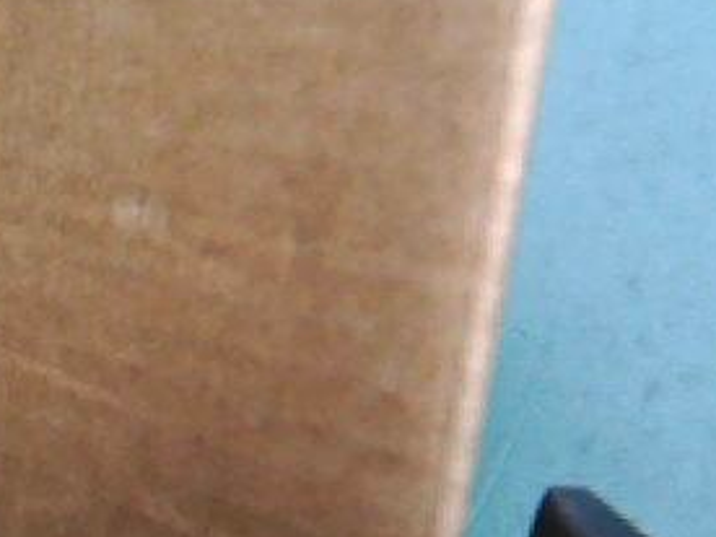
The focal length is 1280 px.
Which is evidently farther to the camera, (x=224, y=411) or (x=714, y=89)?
(x=714, y=89)

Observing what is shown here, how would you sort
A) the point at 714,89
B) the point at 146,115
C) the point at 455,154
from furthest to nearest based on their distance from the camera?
the point at 714,89, the point at 146,115, the point at 455,154

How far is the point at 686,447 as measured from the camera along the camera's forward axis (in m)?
0.21

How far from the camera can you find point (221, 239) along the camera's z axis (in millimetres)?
106

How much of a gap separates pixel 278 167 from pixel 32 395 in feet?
0.13

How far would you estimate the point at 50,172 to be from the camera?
0.403 ft

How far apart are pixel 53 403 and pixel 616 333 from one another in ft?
0.35

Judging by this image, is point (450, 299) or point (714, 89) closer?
point (450, 299)

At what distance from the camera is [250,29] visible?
0.10m

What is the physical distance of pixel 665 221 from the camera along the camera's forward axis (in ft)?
0.67

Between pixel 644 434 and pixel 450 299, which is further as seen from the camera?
pixel 644 434

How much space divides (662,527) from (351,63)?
132 mm

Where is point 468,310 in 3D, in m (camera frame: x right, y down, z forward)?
(0.008, 0.003, 0.090)

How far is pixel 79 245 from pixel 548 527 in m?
0.05

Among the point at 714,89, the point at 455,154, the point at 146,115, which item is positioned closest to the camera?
the point at 455,154

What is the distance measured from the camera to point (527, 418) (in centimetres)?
20.4

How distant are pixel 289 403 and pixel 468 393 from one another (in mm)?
16

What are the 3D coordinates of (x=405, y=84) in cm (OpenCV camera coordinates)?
(0.3, -1.3, 9.4)

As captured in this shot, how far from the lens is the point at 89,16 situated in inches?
4.70

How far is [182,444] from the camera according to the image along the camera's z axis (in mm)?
108

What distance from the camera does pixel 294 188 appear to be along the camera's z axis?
10.1 centimetres

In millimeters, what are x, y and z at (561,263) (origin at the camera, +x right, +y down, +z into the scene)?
(31, -1, 203)
